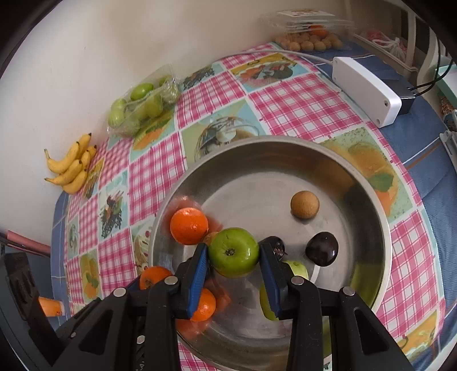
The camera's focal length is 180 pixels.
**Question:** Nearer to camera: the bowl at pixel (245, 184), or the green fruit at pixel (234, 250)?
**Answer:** green fruit

